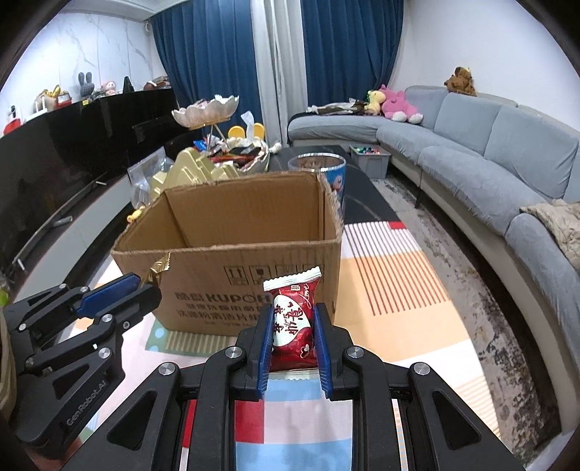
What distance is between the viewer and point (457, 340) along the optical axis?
224 millimetres

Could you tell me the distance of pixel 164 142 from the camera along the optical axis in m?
1.608

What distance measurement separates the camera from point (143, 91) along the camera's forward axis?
1.423 metres

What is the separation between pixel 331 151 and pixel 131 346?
96.4 cm

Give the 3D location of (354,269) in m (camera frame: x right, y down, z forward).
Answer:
(0.099, 0.031, 0.352)

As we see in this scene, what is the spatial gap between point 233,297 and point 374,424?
0.185 meters

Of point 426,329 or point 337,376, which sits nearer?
point 337,376

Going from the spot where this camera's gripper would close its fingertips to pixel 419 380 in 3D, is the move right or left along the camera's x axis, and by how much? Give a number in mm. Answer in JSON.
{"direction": "right", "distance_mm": 39}

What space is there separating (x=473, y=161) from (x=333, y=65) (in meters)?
2.056

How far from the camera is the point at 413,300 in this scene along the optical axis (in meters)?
0.289

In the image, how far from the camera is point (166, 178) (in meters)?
0.333

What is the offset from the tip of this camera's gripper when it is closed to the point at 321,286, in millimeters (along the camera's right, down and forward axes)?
(24, -5, 63)

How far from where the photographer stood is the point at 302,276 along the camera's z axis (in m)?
0.132

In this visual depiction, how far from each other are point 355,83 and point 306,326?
2867 millimetres

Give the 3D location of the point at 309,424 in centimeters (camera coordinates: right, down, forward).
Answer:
(1.6, 18.1, 17.9)

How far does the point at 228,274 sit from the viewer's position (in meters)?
0.187

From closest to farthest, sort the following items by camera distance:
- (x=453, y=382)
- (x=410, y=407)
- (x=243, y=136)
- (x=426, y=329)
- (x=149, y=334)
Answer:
(x=410, y=407), (x=453, y=382), (x=426, y=329), (x=149, y=334), (x=243, y=136)

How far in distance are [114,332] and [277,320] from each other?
93 millimetres

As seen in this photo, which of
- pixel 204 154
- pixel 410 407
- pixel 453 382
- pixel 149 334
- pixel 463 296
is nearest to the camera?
pixel 410 407

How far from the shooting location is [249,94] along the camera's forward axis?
203.4cm

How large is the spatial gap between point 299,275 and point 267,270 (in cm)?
5.4

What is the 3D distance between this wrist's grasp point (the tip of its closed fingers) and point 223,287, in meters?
0.096

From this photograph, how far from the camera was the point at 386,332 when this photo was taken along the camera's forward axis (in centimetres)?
25.7

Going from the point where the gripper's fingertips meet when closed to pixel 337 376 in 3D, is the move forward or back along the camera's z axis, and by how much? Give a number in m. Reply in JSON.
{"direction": "back", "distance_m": 0.064}

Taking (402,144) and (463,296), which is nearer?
(463,296)

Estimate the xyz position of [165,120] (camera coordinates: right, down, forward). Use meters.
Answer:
(-1.171, -1.181, 1.544)

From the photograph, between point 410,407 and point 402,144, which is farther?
point 402,144
